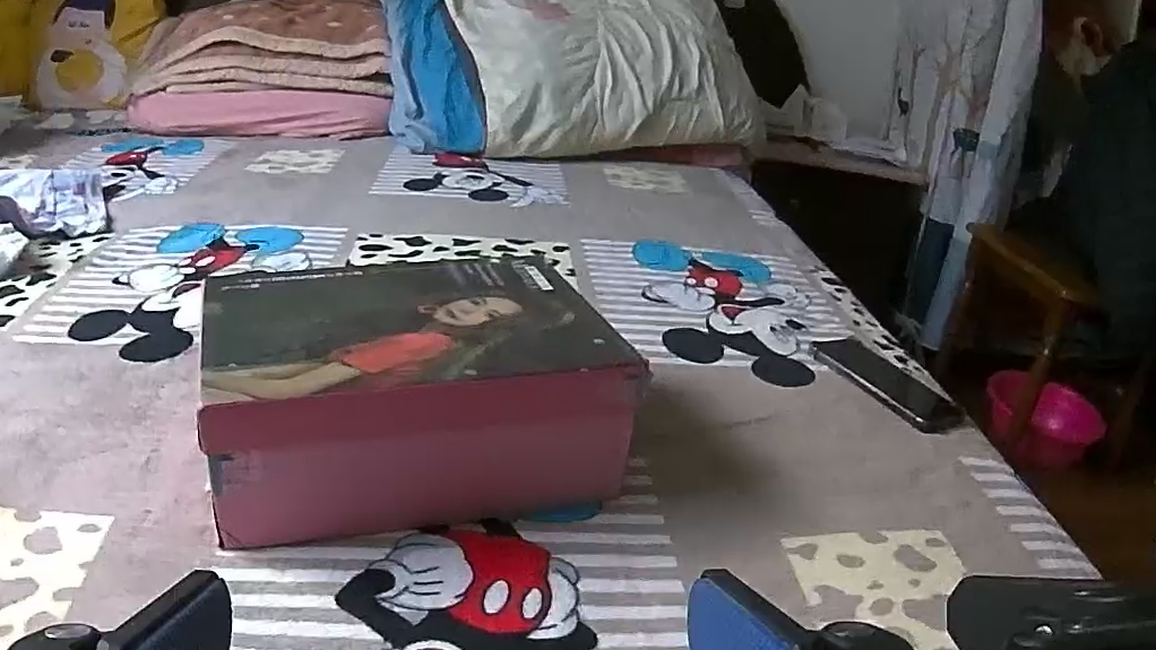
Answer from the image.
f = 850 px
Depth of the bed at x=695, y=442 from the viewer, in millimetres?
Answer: 643 millimetres
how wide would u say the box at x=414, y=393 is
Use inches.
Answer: 10.8 inches
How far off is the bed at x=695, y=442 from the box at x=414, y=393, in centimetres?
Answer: 26.1 centimetres
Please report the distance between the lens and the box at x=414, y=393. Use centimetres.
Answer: 49.1 centimetres
